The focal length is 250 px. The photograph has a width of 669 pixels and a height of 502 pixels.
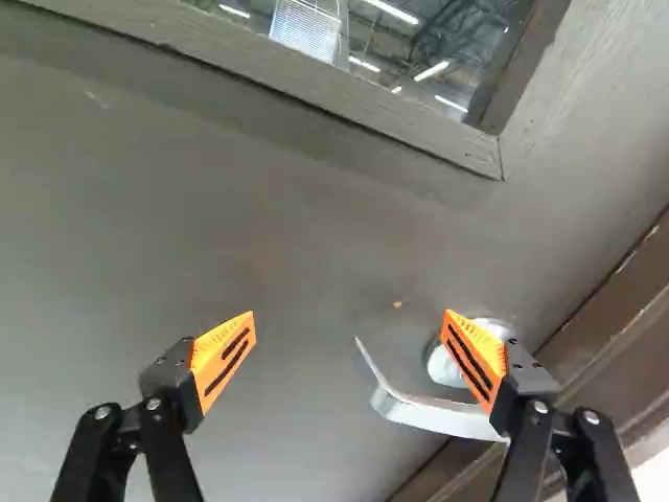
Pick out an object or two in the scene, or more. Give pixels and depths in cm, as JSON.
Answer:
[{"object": "lever", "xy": [434, 413], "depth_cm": 16.7}]

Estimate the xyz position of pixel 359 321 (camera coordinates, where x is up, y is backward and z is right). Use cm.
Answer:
(-5.2, -21.6, 1.2)

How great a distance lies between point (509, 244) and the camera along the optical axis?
7.37 inches

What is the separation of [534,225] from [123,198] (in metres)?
0.282

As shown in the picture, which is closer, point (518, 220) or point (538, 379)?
point (538, 379)

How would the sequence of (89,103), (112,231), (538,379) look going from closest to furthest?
1. (538,379)
2. (89,103)
3. (112,231)

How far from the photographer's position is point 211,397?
0.441 ft

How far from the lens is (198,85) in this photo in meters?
0.136

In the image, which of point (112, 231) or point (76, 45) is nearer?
point (76, 45)

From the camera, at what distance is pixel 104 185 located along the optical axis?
0.516 ft

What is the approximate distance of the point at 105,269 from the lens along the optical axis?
0.183m

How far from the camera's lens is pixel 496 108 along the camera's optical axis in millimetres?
143

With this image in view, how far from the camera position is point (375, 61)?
138 mm

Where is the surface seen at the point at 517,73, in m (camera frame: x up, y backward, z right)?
(0.101, -0.134, 0.094)

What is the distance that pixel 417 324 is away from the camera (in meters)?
0.220

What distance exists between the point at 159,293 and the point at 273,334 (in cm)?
9.4

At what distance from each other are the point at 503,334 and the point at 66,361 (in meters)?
0.396

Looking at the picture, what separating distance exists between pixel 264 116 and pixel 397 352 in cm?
21.5
